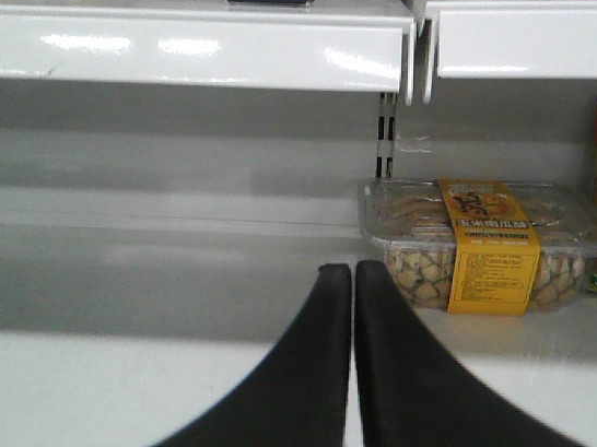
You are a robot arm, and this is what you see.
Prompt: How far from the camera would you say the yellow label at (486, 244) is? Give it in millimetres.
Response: 483 millimetres

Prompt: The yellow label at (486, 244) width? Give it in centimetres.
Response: 7.3 centimetres

